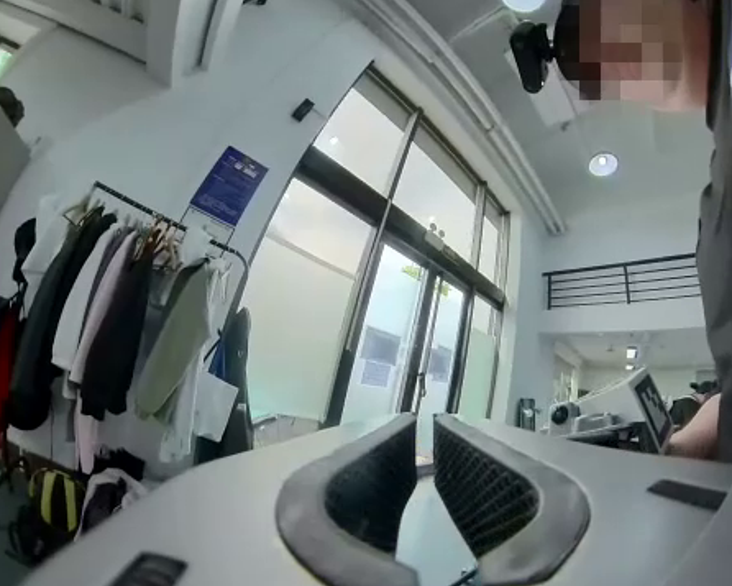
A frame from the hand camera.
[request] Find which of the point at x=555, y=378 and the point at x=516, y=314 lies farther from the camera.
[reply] The point at x=555, y=378
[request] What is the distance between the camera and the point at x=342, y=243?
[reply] 225 centimeters
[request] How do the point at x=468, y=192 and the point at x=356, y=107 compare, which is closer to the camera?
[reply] The point at x=356, y=107
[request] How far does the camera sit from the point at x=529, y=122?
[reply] 316 centimeters
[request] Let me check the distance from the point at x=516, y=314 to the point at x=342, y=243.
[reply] 292 centimeters
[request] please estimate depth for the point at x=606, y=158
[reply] 256 centimeters
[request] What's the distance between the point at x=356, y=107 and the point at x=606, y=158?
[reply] 397 centimeters
